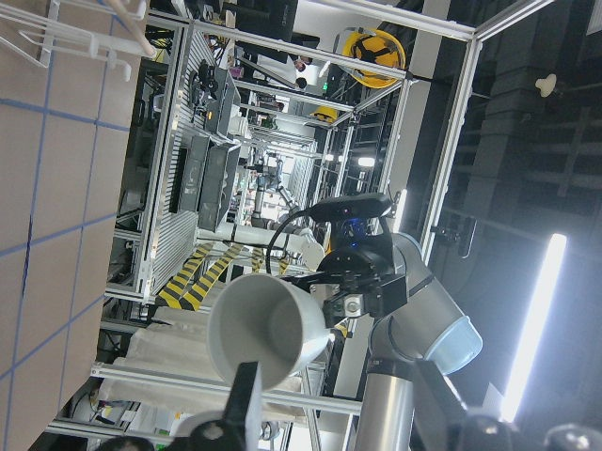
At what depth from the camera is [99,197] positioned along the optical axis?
1.097 m

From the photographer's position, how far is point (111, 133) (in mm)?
1100

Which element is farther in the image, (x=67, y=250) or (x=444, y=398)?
(x=67, y=250)

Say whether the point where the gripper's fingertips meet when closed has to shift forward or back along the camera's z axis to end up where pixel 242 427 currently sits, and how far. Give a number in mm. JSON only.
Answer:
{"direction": "back", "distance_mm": 44}

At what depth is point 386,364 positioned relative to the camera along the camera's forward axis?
62.7 cm

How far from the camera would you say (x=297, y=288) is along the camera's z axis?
36.4cm

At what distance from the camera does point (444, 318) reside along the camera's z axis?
52.9cm

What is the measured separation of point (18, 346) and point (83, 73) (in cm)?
54.8

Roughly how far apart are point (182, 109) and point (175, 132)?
0.115 m

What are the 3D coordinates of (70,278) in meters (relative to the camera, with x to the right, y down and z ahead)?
(-0.543, 0.120, 1.014)

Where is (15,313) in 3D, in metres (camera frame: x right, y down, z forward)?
(-0.525, 0.157, 0.793)

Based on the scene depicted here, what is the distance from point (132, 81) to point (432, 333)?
3.409ft

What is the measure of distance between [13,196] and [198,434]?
763mm

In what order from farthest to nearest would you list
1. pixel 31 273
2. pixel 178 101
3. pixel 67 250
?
pixel 178 101, pixel 67 250, pixel 31 273

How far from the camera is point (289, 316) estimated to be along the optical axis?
1.336ft

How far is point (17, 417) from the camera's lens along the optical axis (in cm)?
88.0

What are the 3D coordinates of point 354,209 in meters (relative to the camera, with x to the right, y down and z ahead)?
(0.055, -0.019, 0.476)

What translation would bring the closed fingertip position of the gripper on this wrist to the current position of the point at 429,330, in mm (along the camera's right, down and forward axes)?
(140, 68, 369)

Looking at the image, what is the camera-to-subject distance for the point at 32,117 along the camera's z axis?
72.3 centimetres

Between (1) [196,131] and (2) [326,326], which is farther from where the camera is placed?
(1) [196,131]

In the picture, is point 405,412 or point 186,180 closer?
point 405,412

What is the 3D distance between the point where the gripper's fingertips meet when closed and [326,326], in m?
0.219

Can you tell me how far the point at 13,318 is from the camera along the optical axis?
793 mm

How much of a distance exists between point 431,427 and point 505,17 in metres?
1.318

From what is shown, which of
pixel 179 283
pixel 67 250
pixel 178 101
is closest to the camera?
pixel 67 250

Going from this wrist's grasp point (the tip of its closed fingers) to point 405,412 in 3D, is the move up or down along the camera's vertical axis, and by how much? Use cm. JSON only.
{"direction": "down", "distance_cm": 19.9}

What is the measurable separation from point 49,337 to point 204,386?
617mm
